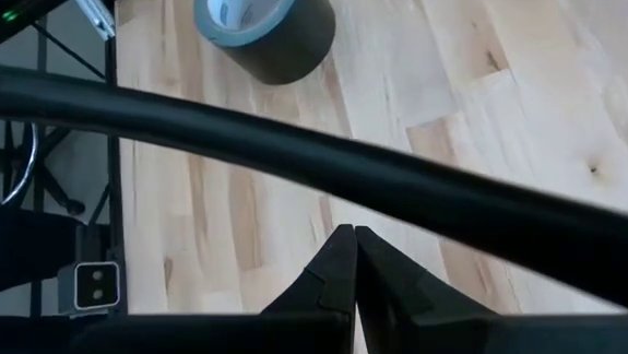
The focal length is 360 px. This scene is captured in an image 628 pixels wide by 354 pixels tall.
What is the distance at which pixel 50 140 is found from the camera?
5.241ft

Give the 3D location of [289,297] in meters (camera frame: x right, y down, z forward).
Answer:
(-0.004, 0.021, 0.063)

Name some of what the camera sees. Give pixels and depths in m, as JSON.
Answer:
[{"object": "grey tape roll", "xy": [265, 21], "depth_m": 0.271}]

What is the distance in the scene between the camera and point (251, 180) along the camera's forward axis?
33.6 cm

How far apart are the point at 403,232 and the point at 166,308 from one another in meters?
0.242

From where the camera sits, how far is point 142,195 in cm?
38.9

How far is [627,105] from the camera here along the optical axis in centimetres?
23.0

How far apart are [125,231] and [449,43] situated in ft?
1.227

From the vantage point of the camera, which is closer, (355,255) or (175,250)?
(355,255)

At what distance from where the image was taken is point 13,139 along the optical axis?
5.340 feet

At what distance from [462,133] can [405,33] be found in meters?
0.103

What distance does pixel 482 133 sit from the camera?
0.863ft

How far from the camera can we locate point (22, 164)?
1535 millimetres

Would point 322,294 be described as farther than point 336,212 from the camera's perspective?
No

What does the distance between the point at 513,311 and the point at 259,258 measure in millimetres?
203

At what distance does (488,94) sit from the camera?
0.267 meters

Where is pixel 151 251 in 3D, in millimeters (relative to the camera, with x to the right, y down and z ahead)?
(-169, 78, 368)

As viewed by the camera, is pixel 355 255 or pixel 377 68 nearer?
pixel 355 255
